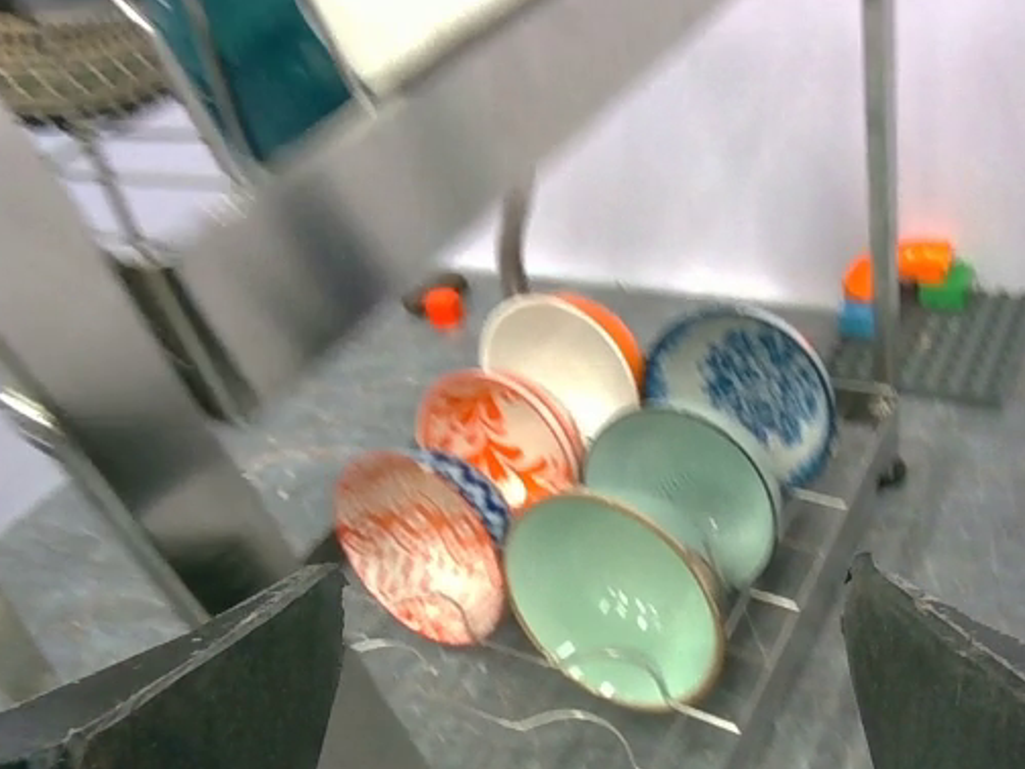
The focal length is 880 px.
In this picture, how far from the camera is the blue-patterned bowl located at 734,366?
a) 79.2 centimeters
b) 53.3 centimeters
b)
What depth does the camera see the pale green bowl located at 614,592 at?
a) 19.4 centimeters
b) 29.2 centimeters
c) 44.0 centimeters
c)
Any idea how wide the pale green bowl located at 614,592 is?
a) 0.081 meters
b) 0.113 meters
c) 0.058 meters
b)
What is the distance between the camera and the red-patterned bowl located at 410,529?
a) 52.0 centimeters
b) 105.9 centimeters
a)
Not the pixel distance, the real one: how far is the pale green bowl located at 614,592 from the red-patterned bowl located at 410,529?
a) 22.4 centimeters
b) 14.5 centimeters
b)
